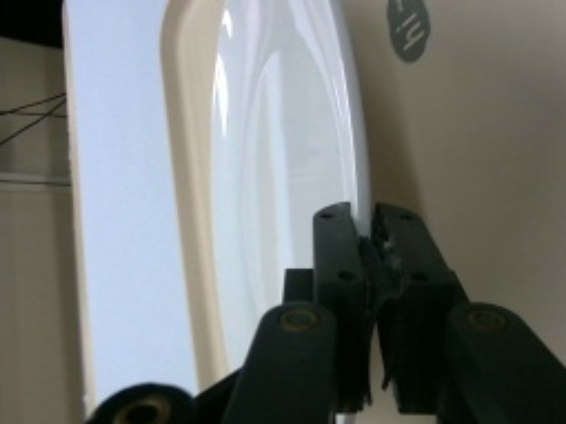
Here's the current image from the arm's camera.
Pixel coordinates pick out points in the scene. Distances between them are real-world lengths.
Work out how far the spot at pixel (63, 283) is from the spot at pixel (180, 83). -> 1.423 m
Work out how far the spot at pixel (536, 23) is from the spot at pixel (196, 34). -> 0.226 m
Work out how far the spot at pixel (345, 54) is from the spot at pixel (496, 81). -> 0.078 m
